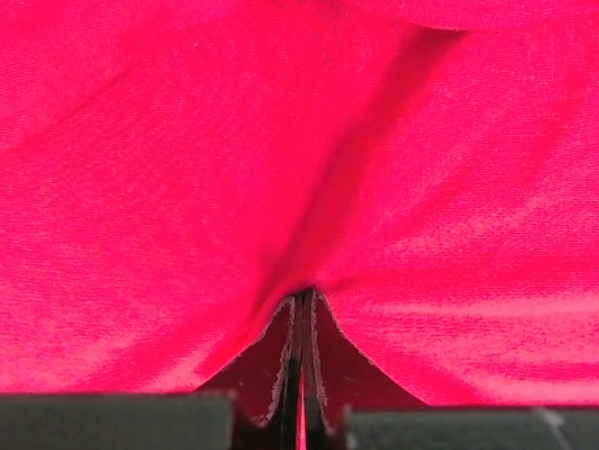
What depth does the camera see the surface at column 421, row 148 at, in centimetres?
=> 12.4cm
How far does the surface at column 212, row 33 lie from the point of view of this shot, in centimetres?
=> 12.2cm
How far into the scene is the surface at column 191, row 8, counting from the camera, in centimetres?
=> 11.6cm
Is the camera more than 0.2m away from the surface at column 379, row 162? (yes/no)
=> no
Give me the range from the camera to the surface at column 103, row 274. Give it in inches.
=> 5.9in
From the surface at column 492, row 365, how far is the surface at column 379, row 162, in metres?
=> 0.074m
